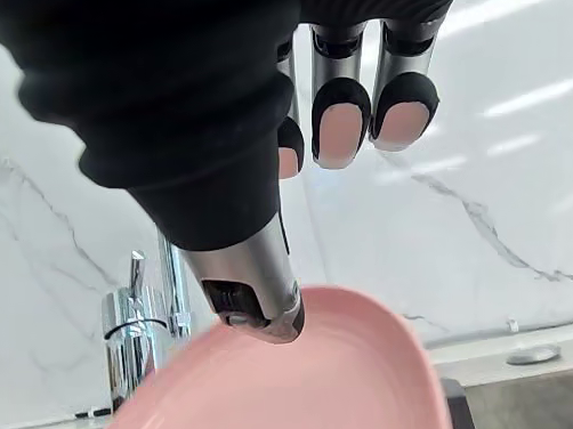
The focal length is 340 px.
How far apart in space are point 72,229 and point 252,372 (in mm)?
434

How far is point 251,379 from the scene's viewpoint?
178mm

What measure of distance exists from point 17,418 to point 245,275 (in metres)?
0.54

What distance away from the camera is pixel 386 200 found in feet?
1.29

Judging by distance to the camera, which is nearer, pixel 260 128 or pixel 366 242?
pixel 260 128

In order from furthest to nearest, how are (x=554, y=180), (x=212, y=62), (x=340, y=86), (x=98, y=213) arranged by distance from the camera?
(x=98, y=213), (x=554, y=180), (x=340, y=86), (x=212, y=62)

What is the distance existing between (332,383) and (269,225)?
0.403 ft

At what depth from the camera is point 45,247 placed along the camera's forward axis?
1.657 ft

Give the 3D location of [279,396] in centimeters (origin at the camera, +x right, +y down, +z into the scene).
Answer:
(-0.4, 9.2, 16.6)

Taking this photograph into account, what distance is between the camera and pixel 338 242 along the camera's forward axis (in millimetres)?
389

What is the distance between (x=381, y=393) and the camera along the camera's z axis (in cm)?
13.7

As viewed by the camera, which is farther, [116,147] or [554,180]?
[554,180]

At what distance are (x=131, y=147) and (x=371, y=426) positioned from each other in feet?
0.46

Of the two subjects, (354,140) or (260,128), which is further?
(354,140)

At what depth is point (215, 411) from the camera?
17.8 centimetres

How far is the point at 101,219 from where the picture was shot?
490mm

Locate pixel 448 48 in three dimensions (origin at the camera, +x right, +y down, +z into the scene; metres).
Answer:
(0.198, -0.203, 0.429)

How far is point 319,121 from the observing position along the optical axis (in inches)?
4.57

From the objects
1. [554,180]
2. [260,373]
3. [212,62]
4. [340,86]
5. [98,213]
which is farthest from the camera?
[98,213]

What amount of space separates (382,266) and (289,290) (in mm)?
304

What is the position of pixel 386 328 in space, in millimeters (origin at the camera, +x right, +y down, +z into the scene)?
(42, 48, 141)

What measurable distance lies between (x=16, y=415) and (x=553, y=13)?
81.2 cm

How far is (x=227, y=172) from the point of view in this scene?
5.2 cm
